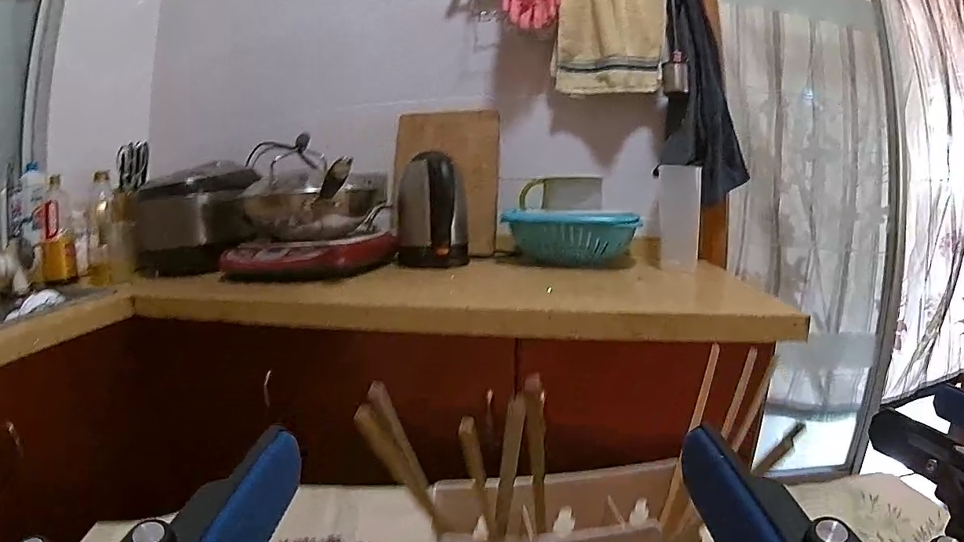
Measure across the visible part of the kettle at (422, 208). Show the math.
True size ≈ 13.7 cm
Endpoints: (397, 209), (466, 208)
Apparent size = sqrt((466 - 397)^2 + (209 - 208)^2) = 69 px
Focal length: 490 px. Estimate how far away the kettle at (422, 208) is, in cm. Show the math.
Depth = focal length * true size / apparent size = 490 * 13.7 / 69 = 97.3 cm
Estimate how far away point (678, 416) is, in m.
0.628
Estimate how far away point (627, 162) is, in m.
1.094
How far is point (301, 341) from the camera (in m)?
0.682
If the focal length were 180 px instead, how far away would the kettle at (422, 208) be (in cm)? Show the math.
Depth = focal length * true size / apparent size = 180 * 13.7 / 69 = 35.7 cm
